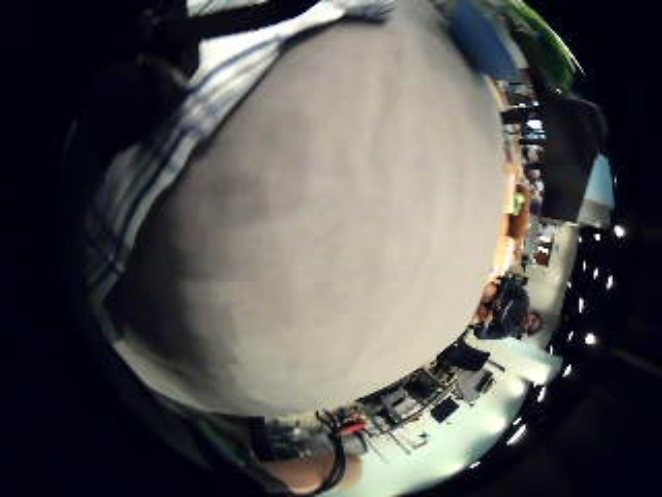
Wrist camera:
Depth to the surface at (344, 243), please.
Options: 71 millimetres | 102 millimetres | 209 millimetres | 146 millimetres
71 millimetres
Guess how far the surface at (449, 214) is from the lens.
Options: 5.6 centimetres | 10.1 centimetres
10.1 centimetres
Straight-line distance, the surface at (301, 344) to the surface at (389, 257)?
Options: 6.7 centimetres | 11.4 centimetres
6.7 centimetres
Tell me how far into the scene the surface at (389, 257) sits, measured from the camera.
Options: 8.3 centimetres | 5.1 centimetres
8.3 centimetres
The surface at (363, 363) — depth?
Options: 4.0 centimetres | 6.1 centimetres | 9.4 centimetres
9.4 centimetres
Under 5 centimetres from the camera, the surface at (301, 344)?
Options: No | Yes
No
